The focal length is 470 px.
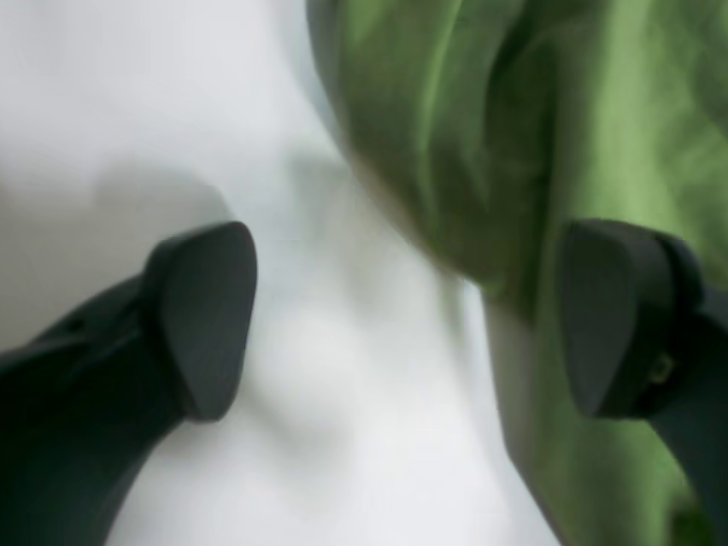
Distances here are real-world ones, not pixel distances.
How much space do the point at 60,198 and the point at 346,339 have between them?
9.2 centimetres

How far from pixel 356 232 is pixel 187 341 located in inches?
3.38

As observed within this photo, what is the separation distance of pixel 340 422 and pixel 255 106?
109 millimetres

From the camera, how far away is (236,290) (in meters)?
0.10

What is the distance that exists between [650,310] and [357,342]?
97 millimetres

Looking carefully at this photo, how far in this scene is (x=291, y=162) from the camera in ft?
0.53

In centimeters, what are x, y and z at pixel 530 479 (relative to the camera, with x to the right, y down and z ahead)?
(5.5, 6.9, 14.8)

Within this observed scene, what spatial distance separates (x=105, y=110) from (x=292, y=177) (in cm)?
5.8

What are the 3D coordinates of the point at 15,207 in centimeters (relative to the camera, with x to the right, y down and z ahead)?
(-9.7, -1.8, 14.2)

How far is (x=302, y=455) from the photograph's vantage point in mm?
139

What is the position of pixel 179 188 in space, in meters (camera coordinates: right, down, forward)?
(-0.057, -0.026, 0.152)

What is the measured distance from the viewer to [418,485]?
0.14 metres

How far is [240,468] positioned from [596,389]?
0.10 metres

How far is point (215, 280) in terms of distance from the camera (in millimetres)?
94

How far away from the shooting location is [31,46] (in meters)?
0.15

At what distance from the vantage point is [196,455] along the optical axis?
13.4cm

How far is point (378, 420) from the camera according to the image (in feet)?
0.48

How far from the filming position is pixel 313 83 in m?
0.17
